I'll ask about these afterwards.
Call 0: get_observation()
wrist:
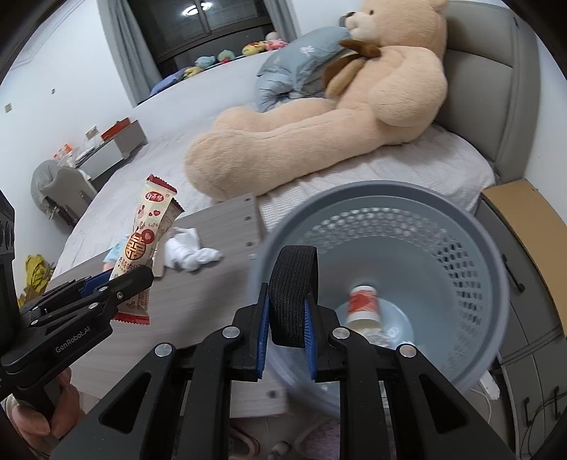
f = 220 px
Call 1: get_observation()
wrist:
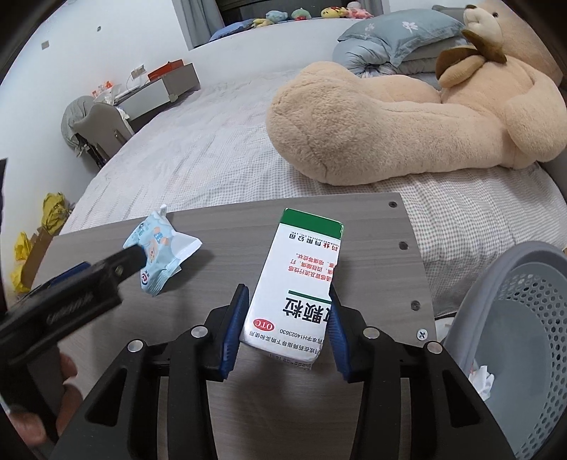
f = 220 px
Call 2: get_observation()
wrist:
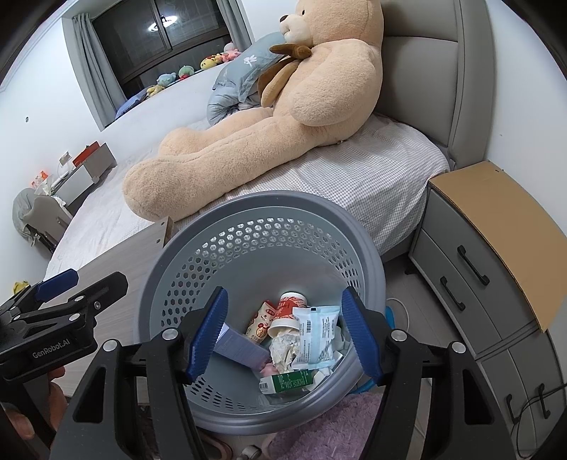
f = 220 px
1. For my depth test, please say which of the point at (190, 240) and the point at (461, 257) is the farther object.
the point at (461, 257)
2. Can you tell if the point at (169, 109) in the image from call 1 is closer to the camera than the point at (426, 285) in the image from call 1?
no
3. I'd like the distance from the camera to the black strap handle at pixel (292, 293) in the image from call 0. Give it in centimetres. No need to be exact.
11 cm
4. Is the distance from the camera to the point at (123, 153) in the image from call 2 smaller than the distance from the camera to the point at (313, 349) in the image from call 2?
no
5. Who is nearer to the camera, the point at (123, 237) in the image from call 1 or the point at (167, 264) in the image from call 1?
the point at (167, 264) in the image from call 1
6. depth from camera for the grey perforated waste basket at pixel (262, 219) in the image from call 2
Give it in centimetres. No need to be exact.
29 cm
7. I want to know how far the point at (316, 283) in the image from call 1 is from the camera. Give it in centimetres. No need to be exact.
10 cm
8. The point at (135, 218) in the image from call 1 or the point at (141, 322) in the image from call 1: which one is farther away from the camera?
the point at (135, 218) in the image from call 1
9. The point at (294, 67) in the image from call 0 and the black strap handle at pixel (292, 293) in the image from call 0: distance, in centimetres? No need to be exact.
104 cm
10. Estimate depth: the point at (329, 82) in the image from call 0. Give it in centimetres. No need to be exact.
58 cm
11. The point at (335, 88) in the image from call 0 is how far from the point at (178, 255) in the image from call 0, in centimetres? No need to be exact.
67 cm
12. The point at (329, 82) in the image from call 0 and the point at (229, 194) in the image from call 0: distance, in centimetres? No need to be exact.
52 cm
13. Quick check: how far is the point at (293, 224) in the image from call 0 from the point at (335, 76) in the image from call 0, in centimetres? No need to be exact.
63 cm
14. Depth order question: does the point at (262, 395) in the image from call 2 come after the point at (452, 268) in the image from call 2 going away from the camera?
no
